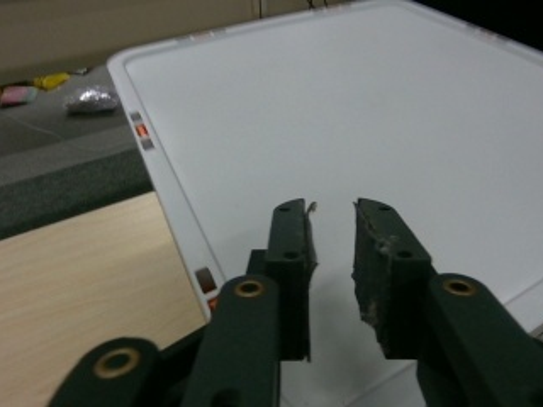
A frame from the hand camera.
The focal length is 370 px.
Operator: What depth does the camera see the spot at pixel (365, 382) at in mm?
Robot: 82
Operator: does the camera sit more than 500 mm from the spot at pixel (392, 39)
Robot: No
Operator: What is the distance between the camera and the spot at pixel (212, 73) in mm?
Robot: 227
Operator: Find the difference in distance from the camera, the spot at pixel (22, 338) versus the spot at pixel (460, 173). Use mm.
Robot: 146
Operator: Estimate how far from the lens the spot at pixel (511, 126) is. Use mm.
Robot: 172
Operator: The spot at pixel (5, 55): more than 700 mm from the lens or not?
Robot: Yes
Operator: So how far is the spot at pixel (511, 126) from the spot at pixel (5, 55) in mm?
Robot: 1492
